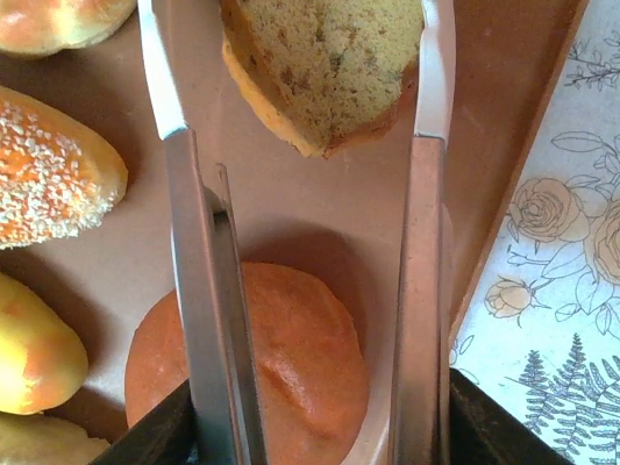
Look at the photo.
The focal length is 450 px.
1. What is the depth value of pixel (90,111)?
Approx. 0.193 meters.
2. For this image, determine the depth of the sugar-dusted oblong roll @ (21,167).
Approx. 0.153 meters.
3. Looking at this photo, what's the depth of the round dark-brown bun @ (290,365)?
Approx. 0.148 meters.
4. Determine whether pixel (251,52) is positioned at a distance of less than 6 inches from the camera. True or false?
True.
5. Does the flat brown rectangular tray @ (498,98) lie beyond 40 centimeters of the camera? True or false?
False.
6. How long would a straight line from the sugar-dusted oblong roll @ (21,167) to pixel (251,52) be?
Approx. 0.091 meters.
